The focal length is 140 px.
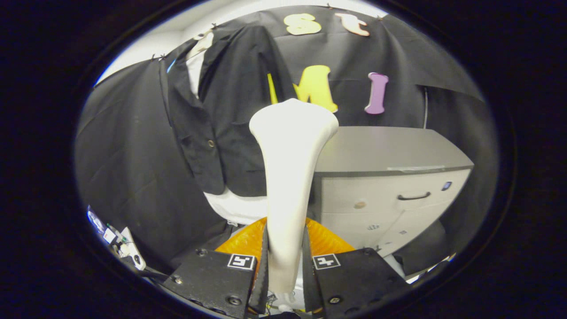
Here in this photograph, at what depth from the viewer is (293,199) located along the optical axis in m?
0.117

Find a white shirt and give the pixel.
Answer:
(235, 208)

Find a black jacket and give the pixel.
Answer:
(226, 119)

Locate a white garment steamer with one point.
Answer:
[287,177]

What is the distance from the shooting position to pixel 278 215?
0.363ft

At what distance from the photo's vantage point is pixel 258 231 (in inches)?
4.16

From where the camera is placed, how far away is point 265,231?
0.104m

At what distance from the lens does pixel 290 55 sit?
13.55 inches

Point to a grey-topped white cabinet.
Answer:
(398, 177)

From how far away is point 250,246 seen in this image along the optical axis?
82mm
